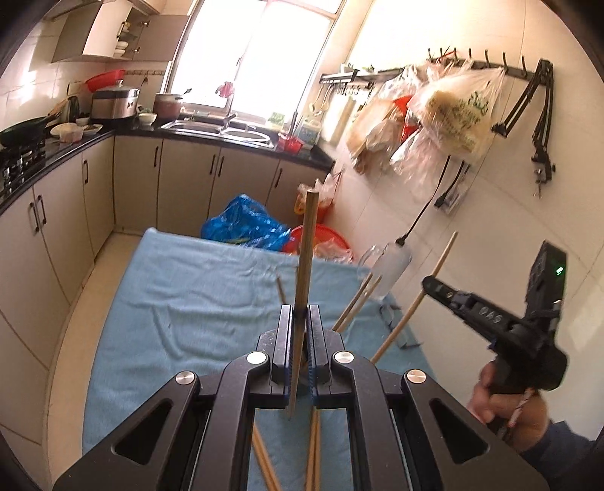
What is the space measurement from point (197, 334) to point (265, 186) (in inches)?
46.83

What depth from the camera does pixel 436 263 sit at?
2.143 feet

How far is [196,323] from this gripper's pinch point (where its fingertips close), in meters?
0.316

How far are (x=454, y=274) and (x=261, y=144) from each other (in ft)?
4.120

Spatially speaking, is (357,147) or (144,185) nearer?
(357,147)

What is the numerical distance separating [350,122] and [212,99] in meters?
1.111

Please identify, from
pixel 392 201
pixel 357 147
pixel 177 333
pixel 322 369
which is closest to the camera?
pixel 322 369

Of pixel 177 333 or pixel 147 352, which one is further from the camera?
pixel 177 333

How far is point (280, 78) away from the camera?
57.71 inches

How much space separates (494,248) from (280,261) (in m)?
0.593

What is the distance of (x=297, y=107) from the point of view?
5.304 ft

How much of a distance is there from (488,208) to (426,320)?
1.305ft

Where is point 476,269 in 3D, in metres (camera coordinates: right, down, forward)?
(0.494, 0.050, 0.513)

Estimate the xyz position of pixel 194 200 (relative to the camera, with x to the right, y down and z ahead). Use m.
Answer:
(-0.674, -0.326, 1.340)

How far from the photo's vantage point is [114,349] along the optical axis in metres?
0.255

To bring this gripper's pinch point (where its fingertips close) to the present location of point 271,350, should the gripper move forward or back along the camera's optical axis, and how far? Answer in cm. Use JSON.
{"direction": "back", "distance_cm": 4.5}

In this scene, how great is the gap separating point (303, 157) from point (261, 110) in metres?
0.680

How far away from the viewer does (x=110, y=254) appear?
1157mm

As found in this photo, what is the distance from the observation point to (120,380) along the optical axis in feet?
0.734

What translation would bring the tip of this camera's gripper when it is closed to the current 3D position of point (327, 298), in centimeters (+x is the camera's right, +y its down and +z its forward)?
(6.5, 7.8, 42.3)

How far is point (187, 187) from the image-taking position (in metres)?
1.277

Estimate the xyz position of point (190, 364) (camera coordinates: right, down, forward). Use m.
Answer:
(-0.174, 0.177, 0.305)

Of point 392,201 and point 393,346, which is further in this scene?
point 392,201

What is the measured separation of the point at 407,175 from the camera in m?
0.680

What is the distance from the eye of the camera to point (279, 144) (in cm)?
140.8

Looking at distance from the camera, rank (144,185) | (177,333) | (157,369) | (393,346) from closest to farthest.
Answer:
1. (157,369)
2. (177,333)
3. (393,346)
4. (144,185)

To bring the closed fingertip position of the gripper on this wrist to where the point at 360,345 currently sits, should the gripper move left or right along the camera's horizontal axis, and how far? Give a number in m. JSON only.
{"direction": "right", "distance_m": 0.131}
